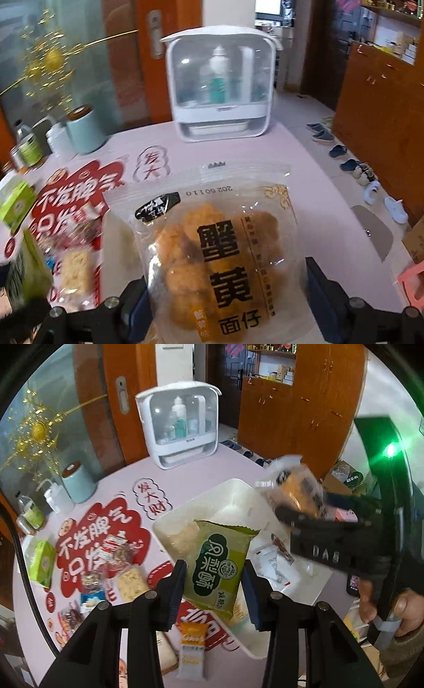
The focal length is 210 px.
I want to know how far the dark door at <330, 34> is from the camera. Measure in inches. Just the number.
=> 81.9
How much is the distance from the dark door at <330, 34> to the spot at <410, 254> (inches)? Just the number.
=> 107.8
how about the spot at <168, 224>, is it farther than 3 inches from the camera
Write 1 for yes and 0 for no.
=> 1
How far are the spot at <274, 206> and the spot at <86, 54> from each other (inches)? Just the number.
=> 28.2
